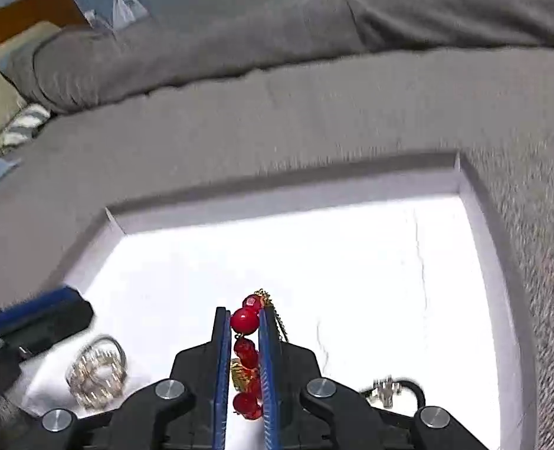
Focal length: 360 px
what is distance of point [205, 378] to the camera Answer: I'd say 82 millimeters.
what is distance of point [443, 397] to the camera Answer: I'd say 132 millimeters.
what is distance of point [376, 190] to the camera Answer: I'd say 235 millimeters.
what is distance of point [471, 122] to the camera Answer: I'd say 292 millimeters.
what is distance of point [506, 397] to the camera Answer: I'd say 114 millimeters.
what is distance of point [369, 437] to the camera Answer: I'd say 63 millimeters.
